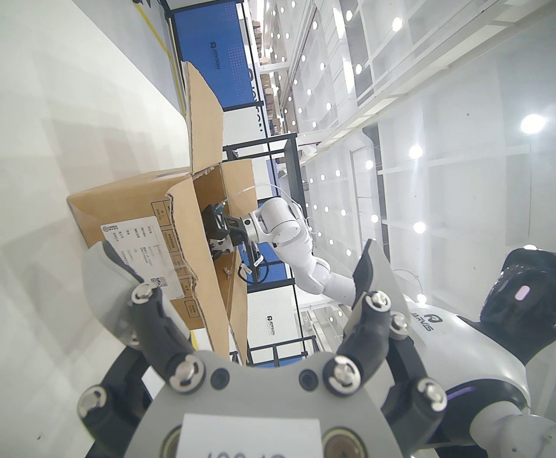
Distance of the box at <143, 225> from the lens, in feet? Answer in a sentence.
The depth is 0.8 ft.
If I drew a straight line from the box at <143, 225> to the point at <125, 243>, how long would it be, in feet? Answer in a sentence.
I get 0.1 ft.
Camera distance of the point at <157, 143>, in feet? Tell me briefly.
1.8 ft, roughly.
